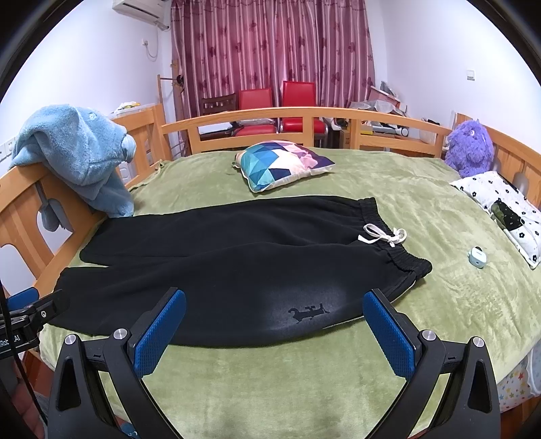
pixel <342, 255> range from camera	39.3 centimetres.
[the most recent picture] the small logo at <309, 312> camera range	32.6 centimetres.
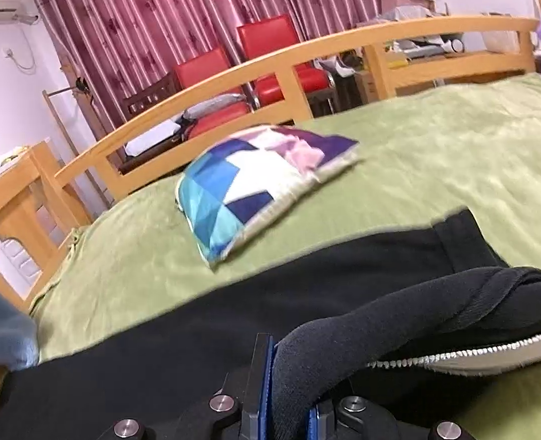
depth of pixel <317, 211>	50.5 centimetres.
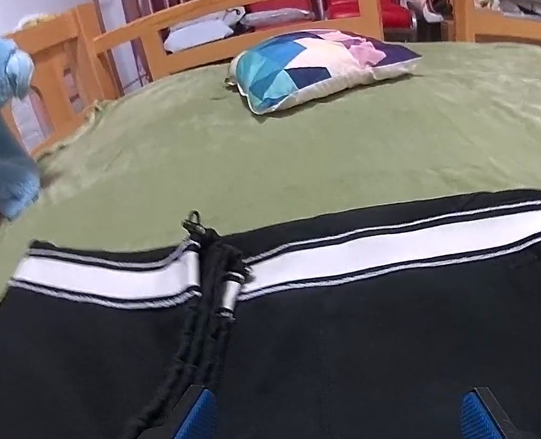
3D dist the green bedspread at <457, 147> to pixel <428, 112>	13.2 centimetres.
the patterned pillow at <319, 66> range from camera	64.8 centimetres.
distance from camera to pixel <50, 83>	92.8 centimetres.
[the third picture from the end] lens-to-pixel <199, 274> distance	38.7 centimetres.
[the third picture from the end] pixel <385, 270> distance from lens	37.7 centimetres.
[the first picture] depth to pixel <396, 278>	35.3 centimetres.
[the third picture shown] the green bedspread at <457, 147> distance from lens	43.9 centimetres.
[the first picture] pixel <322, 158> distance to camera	77.7 centimetres.
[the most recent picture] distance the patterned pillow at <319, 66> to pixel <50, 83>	78.0 centimetres.
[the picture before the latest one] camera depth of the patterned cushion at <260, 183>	51.1 centimetres.
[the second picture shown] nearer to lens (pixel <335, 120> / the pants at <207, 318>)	The pants at <207, 318>.
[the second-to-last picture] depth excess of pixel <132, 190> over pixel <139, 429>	90.2 centimetres.
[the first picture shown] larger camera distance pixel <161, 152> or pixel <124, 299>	Pixel <161, 152>.
